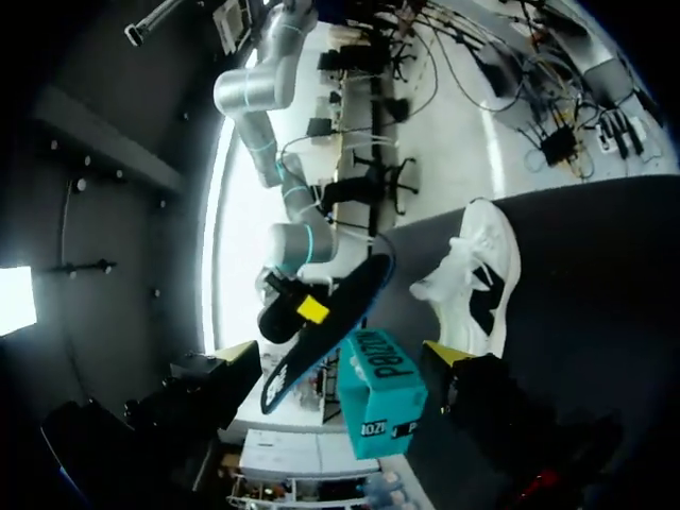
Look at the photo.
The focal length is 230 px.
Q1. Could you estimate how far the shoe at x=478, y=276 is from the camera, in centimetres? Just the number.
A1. 28.3

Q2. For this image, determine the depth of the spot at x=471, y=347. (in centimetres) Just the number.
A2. 26.7

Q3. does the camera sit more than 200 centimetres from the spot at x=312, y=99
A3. yes

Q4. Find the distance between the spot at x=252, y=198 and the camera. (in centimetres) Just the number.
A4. 316.4

